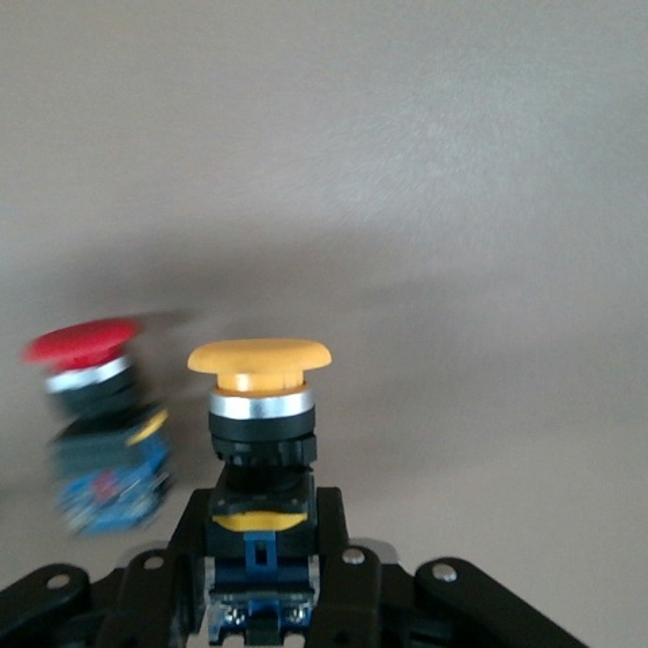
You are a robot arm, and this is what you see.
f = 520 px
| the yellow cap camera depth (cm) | 14 |
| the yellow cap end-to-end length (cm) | 4 |
